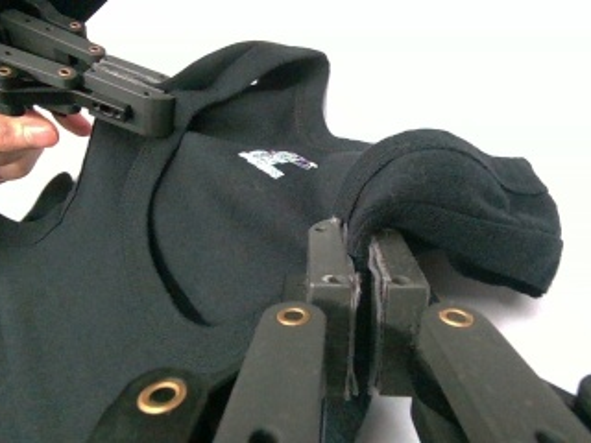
- the spot at pixel column 113, row 298 compared to the spot at pixel column 582, row 268, nearer: the spot at pixel column 582, row 268
- which farther the spot at pixel column 15, row 85 vs the spot at pixel column 431, row 309: the spot at pixel column 15, row 85
- which farther the spot at pixel column 366, row 63 vs the spot at pixel column 392, row 287: the spot at pixel column 366, row 63
- range to the spot at pixel column 143, row 314: 19.2 centimetres
